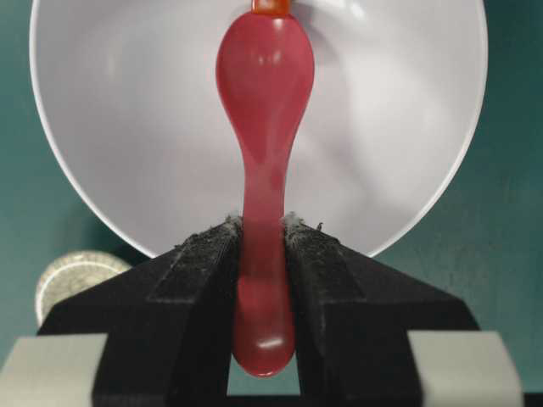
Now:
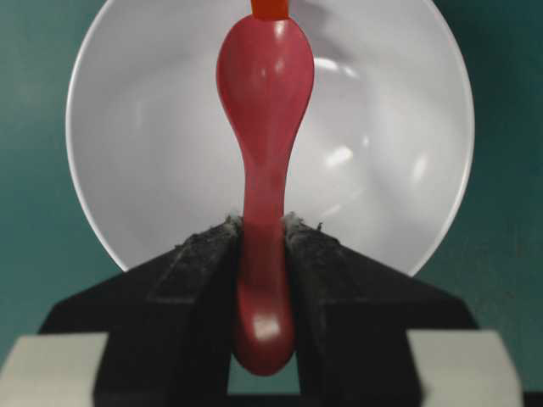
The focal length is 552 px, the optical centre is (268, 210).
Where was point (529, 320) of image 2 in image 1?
[508, 270]
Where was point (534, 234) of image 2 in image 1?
[526, 188]
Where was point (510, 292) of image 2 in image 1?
[493, 243]
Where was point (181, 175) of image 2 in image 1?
[162, 106]
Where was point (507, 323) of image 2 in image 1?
[486, 272]
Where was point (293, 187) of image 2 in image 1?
hidden
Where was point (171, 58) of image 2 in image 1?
out of view
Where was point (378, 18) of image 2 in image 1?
out of view
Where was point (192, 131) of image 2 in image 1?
[174, 57]
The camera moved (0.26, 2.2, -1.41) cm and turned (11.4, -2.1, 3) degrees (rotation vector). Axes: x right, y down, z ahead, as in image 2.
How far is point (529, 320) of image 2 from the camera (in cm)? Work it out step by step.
Match in image 1: (508, 270)
Lens distortion: small
Without the rotation = (508, 270) rotated by (-11.4, 2.1, -3) degrees = (549, 373)
Shift in y = 373 - 320 = 53 px
Pixels from centre = 373 - 210 = 163 px
Depth = (focal length * move down - pixels from centre * move ahead) / shift = (552 * 2.2 - 163 * (-1.41)) / 53 = (1214.4 - (-229.83)) / 53 = 1444.23 / 53 = 27.2 cm
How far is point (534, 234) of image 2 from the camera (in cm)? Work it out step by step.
Match in image 1: (526, 188)
Lens distortion: small
Without the rotation = (526, 188) rotated by (-11.4, 2.1, -3) degrees = (555, 285)
Shift in y = 285 - 234 = 51 px
Pixels from centre = 285 - 210 = 75 px
Depth = (focal length * move down - pixels from centre * move ahead) / shift = (552 * 2.2 - 75 * (-1.41)) / 51 = (1214.4 - (-105.75)) / 51 = 1320.15 / 51 = 25.9 cm
